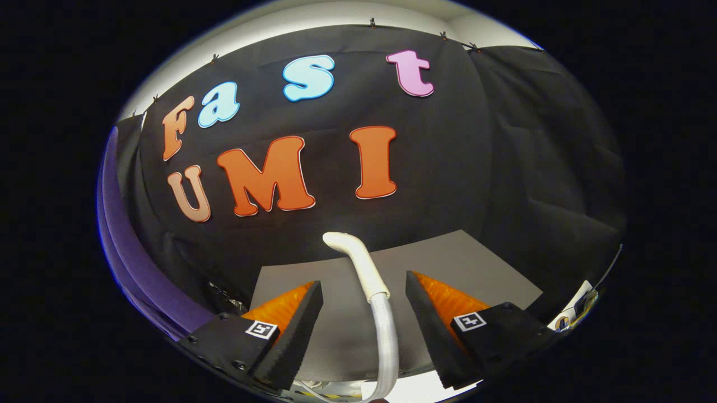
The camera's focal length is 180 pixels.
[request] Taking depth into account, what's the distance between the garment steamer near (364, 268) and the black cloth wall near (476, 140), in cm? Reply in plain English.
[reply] The real-world distance between the garment steamer near (364, 268) and the black cloth wall near (476, 140) is approximately 83.4 cm.
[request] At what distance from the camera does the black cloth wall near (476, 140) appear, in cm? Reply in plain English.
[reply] Seen from the camera, the black cloth wall near (476, 140) lies at a depth of 69.8 cm.
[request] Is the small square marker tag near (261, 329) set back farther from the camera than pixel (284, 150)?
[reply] No.
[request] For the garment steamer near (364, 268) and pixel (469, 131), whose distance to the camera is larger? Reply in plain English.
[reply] Comparing pixel (469, 131) and the garment steamer near (364, 268), the more distant object is pixel (469, 131).
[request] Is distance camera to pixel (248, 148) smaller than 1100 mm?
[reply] Yes.
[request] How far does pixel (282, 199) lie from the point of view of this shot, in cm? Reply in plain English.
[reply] Pixel (282, 199) is at a depth of 69.1 cm.
